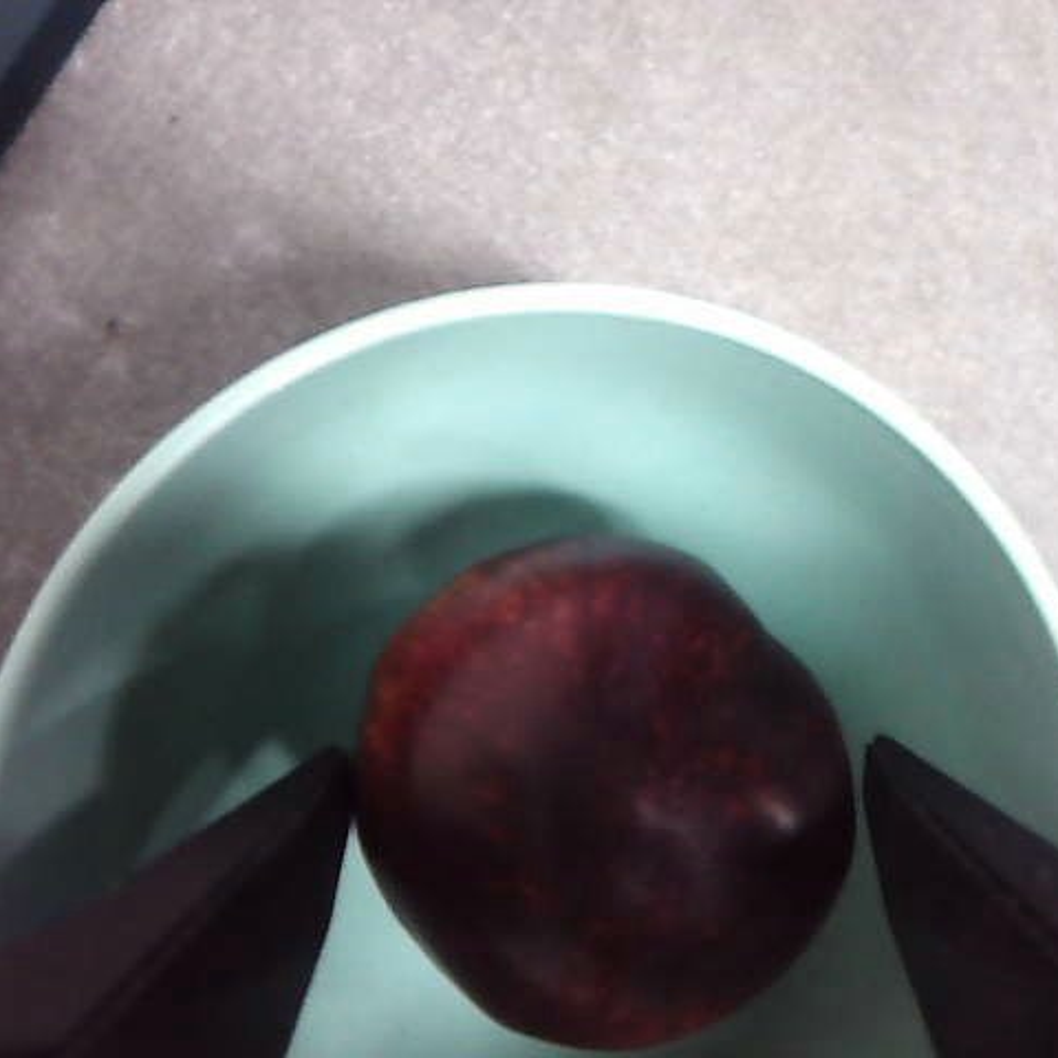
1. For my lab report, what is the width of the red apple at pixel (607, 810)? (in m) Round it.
About 0.05 meters, judging by the image.
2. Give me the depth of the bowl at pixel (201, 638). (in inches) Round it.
I'd estimate 5 inches.
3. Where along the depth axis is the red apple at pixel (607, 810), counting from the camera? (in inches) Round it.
Its depth is about 4 inches.
